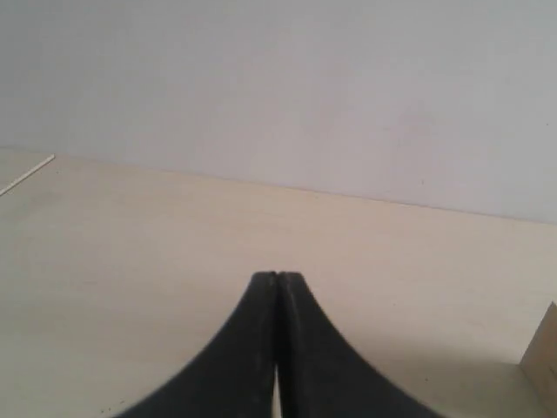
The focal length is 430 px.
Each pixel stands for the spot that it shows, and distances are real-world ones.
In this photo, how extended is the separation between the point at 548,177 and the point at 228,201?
0.49 meters

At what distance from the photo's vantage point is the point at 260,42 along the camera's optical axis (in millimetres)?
586

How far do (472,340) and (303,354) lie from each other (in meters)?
0.41

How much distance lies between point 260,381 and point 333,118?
58.6cm

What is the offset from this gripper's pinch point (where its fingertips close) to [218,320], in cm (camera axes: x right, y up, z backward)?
(-5.6, -9.1, -28.3)

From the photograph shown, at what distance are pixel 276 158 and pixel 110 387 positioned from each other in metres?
0.41

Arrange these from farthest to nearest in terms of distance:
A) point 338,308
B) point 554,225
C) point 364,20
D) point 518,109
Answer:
1. point 554,225
2. point 518,109
3. point 364,20
4. point 338,308

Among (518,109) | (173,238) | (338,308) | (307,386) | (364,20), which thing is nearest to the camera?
(307,386)

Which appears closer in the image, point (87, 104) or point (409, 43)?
point (409, 43)

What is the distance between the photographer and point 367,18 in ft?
1.86

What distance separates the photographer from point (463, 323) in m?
0.45

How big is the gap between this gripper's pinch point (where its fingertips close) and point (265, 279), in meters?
0.01

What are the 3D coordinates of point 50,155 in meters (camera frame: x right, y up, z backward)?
(-0.354, 0.054, -0.677)

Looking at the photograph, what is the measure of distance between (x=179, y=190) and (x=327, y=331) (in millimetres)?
566

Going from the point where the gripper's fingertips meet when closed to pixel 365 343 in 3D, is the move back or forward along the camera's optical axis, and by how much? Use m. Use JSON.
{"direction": "forward", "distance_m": 0.281}

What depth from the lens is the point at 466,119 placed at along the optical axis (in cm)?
62.2

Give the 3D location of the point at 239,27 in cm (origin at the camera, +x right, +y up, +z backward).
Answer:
(-5.0, 21.8, -57.9)

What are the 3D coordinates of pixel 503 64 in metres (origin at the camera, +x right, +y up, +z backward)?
(0.307, 0.169, -0.588)

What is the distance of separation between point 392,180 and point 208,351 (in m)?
0.63

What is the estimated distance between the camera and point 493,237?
625mm

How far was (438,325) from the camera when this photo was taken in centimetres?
43.9

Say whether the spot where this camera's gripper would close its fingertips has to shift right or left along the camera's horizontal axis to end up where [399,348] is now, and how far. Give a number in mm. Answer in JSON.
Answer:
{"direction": "right", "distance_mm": 112}

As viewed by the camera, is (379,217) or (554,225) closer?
(379,217)

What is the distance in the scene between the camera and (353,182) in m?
0.68

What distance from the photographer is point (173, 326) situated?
0.39 metres

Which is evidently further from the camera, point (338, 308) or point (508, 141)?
point (508, 141)

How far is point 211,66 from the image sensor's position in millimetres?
605
